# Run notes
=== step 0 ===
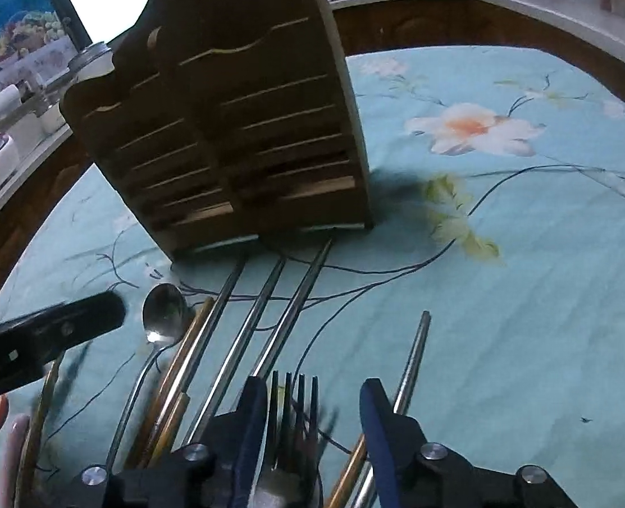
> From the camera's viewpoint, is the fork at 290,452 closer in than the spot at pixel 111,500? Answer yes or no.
No
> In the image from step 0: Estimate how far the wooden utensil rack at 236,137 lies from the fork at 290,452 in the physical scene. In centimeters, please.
~14.3 cm
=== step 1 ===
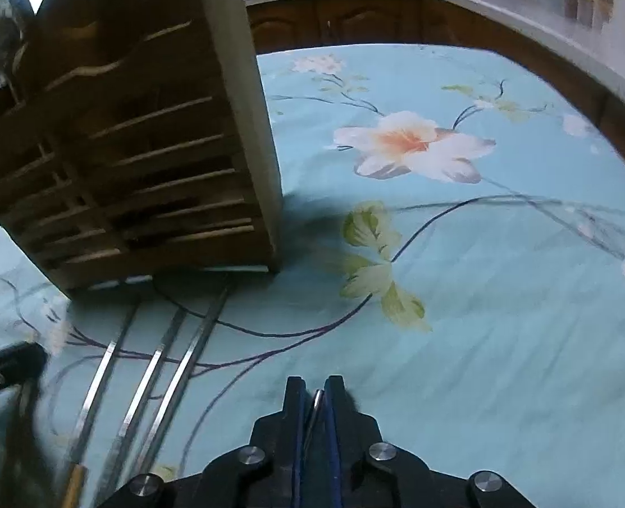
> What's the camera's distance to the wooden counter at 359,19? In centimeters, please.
~100.0 cm
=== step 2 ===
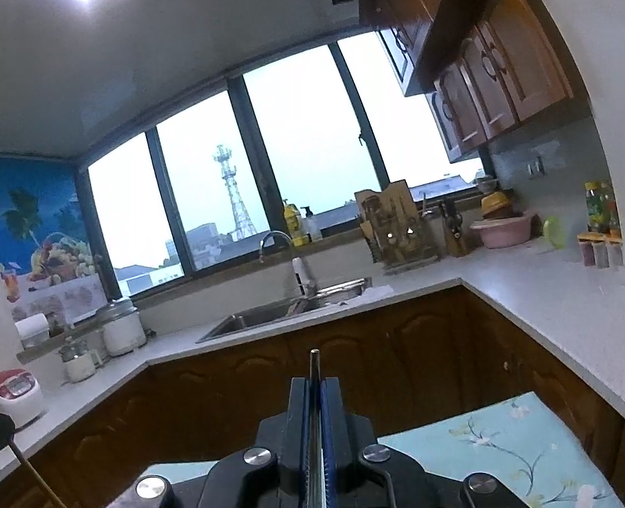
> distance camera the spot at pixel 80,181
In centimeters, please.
~212.8 cm
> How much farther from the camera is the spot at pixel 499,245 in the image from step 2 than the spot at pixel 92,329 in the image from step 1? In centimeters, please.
129.4 cm
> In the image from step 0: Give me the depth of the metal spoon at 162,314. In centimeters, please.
~17.9 cm
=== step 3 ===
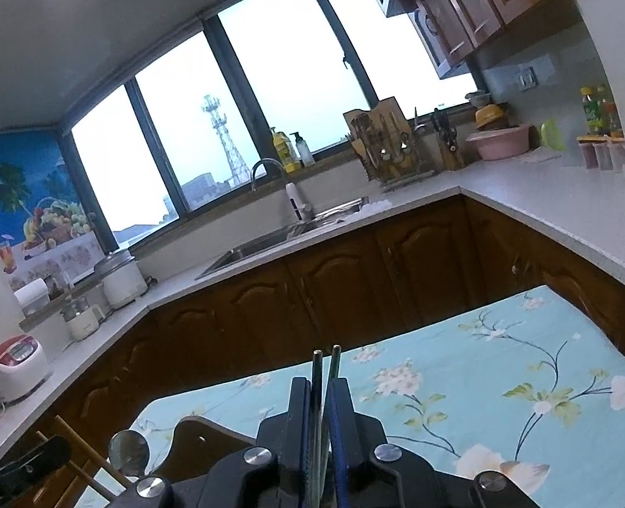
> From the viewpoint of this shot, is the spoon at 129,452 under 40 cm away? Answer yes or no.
Yes
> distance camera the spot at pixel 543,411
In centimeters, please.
~25.7 cm
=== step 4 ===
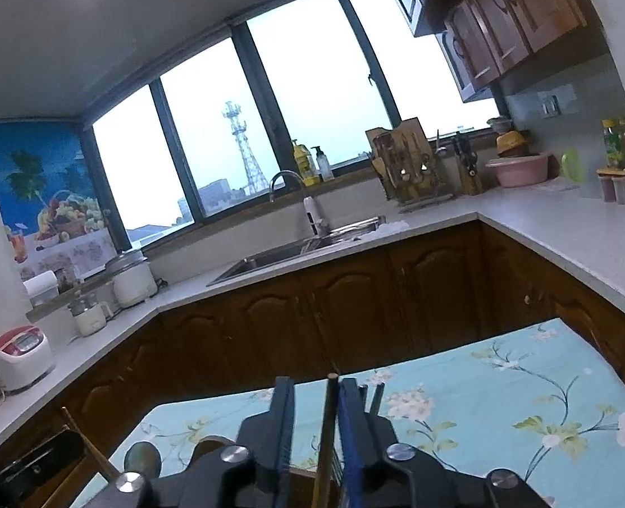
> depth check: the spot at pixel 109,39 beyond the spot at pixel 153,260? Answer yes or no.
No
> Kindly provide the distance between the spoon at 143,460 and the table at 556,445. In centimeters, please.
~36.7 cm
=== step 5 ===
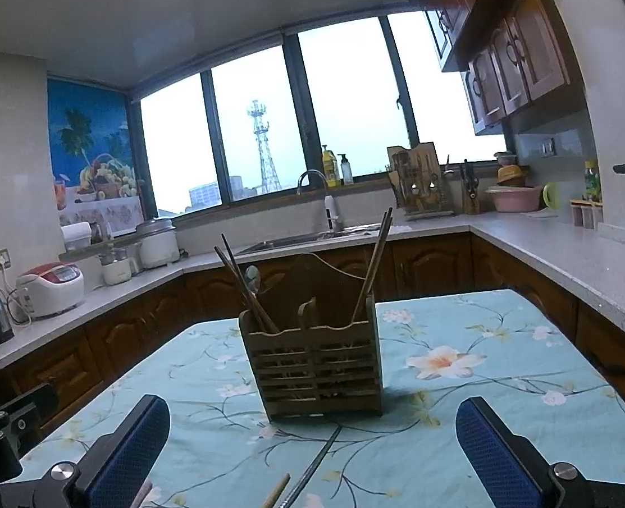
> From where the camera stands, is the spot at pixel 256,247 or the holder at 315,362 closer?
The holder at 315,362
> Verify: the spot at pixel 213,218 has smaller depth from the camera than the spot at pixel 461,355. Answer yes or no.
No
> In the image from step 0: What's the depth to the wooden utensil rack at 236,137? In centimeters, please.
~16.1 cm
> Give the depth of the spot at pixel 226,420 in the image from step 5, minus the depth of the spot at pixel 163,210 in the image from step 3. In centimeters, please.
-171.6 cm
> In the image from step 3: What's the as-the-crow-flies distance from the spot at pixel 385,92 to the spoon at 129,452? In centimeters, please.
~195.9 cm
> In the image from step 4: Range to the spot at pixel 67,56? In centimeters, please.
~131.5 cm
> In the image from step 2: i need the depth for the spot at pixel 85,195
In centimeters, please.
~213.9 cm
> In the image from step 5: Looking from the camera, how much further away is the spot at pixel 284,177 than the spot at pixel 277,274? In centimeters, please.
~66.6 cm
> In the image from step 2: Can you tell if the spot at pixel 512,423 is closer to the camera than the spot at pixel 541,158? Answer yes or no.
Yes
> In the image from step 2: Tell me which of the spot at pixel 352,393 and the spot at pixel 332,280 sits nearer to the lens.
The spot at pixel 352,393
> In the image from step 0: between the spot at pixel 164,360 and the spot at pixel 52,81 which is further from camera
The spot at pixel 52,81
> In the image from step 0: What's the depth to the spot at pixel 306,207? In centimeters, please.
~19.0 cm
